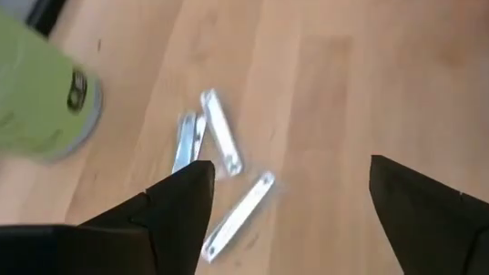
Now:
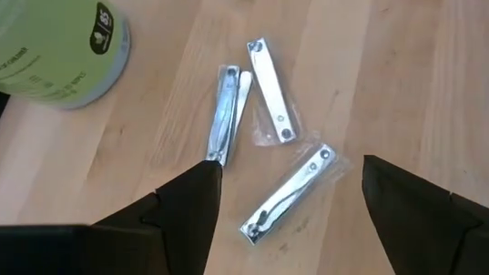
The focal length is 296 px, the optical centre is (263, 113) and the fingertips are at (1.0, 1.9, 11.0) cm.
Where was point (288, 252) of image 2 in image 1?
[241, 267]
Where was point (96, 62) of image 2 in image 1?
[71, 118]
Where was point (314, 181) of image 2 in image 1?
[260, 203]
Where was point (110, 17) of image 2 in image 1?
[84, 80]
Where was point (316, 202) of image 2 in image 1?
[262, 222]
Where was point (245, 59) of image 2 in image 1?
[199, 108]
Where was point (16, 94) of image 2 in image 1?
[0, 151]
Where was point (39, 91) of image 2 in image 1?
[21, 147]
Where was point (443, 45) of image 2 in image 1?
[353, 89]
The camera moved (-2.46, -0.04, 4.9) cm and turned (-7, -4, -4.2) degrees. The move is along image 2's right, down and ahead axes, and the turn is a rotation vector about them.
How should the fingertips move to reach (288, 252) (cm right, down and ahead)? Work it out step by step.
Match in image 1: (241, 267)
Lens distortion: small
Without the rotation = (241, 267) rotated by (7, 4, 4.2) degrees = (253, 222)
Parallax in x = 253 - 288 = -35 px
Pixels from centre = 253 - 263 = -10 px
Depth = (focal length × move right - pixels from centre × move ahead) / parallax = (296 × (-2.46) - (-10) × 4.9) / (-35) = (-728.16 - (-49)) / (-35) = -679.16 / (-35) = 19.4 cm
Right of the camera = (x - centre x) × depth / focal length = (288 - 263) × 19.4 / 296 = 1.6 cm
Down from the camera = (y - centre y) × depth / focal length = (252 - 113) × 19.4 / 296 = 9.1 cm
Offset = (right, down, depth) - fingertips = (1.6, 9.1, 19.4) - (1.0, 1.9, 11.0) = (0.6, 7.2, 8.4) cm
Would closing now pinch that exact spot? no
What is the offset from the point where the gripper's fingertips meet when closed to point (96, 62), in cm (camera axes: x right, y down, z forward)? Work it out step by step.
Match in image 1: (71, 118)
Lens distortion: small
Without the rotation = (71, 118) rotated by (7, 4, 4.2) degrees = (99, 69)
Parallax in y = 69 - 62 = 7 px, too small to triangulate
Estimated depth ≈ 22.4 cm
Right of the camera ≈ -12.8 cm
Down from the camera ≈ -3.9 cm
Offset = (right, down, depth) - fingertips = (-12.8, -3.9, 22.4) - (1.0, 1.9, 11.0) = (-13.8, -5.8, 11.4) cm
Would closing now pinch that exact spot? no
